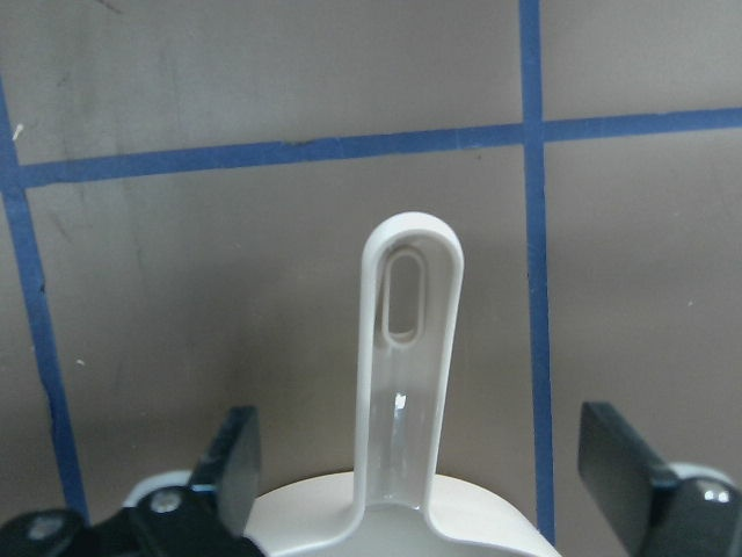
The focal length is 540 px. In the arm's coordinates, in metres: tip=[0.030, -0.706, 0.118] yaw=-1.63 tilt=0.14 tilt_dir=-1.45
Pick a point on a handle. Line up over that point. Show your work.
Handle: at (413, 258)
Where the gripper would land: (379, 318)
Offset right in the picture ≈ 0.017 m
Offset up in the picture ≈ 0.029 m
Picture right, in the arm's axes = (cos(yaw), sin(yaw)) = (cos(-1.63), sin(-1.63)) = (-0.059, -0.998)
Picture up, in the arm's axes = (-sin(yaw), cos(yaw)) = (0.998, -0.059)
Move = offset right × picture right + offset up × picture up = 0.017 × (-0.059, -0.998) + 0.029 × (0.998, -0.059) = (0.028, -0.019) m
New position = tip + move = (0.030, -0.706) + (0.028, -0.019) = (0.058, -0.725) m
Distance to move = √(0.028² + (-0.019)²) = 0.034 m
Lined up before the move (within 0.02 m)? 0.034 ≥ 0.02, so no
